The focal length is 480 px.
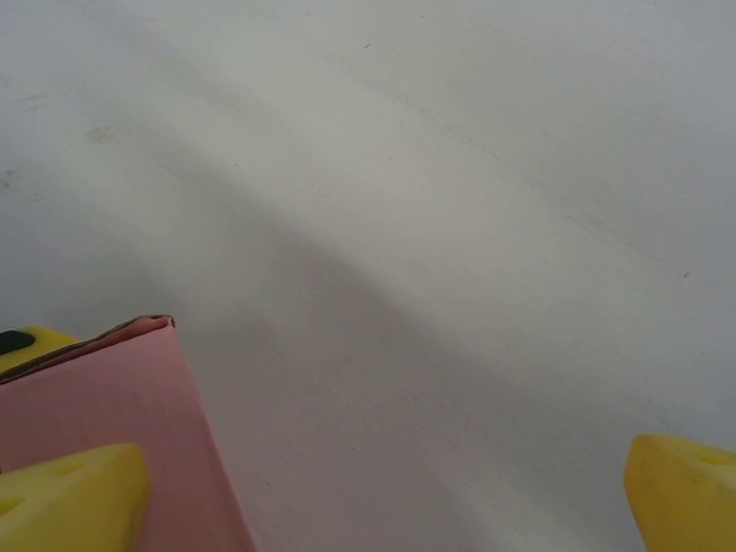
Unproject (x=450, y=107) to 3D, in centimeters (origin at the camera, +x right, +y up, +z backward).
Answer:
(4.1, 8.5, -24.0)

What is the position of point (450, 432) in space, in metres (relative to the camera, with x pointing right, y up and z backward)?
(0.032, -0.062, -0.188)

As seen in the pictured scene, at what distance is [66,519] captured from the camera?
74 millimetres

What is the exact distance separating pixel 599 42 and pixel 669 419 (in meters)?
0.193

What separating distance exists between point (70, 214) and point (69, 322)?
2.12 inches

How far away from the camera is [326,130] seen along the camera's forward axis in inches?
9.39

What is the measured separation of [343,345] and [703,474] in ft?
0.470

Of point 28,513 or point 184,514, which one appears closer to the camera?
point 28,513

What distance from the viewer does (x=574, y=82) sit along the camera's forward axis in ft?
0.796

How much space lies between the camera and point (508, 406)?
190mm

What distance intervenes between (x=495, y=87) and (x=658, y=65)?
0.284ft

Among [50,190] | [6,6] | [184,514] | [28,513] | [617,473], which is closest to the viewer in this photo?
[28,513]

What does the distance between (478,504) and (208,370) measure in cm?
12.0

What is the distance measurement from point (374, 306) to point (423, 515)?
8.4 centimetres

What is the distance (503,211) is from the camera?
21.9cm

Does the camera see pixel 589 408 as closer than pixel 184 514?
No

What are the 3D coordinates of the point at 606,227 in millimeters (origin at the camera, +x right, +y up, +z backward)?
(109, 22, -215)

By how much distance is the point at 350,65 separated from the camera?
25.2 centimetres

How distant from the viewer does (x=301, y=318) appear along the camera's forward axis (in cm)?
20.6

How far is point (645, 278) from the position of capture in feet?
0.675

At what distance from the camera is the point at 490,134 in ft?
0.768

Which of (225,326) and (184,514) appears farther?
(225,326)

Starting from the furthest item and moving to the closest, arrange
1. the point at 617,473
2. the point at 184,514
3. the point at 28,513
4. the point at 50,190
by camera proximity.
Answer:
the point at 50,190
the point at 617,473
the point at 184,514
the point at 28,513
